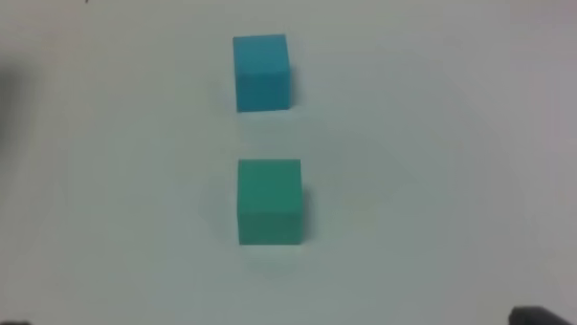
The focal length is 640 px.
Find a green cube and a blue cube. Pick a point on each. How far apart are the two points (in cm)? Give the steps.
Green cube: at (270, 200), depth ≈ 39.0 cm
Blue cube: at (262, 71), depth ≈ 45.6 cm
Difference across the image ≈ 9.1 cm
Depth difference = 45.6 − 39.0 = 6.6 cm
Straight-line distance = √(difference across the image² + depth difference²) = √(9.1² + 6.6²) = 11.2 cm
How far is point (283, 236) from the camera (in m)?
0.406
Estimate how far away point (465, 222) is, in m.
0.423
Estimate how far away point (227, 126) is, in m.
0.478
